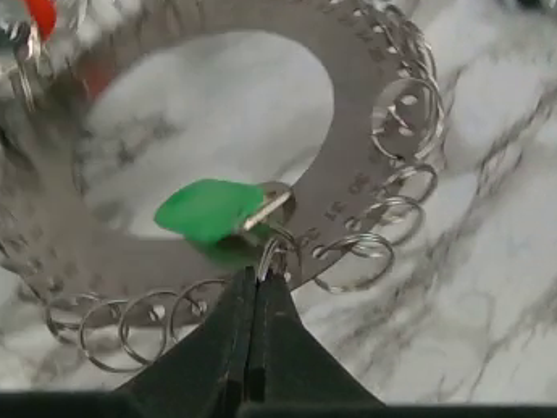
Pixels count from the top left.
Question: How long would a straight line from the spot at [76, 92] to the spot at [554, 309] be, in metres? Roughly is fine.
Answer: About 0.30 m, straight-line.

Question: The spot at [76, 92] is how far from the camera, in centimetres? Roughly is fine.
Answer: It's 24 cm away.

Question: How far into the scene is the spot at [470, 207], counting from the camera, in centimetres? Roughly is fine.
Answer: It's about 33 cm away.

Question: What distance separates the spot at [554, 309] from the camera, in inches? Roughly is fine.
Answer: Looks like 15 in.

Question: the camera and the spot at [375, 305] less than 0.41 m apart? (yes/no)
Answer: yes

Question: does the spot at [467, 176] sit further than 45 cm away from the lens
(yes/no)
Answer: no

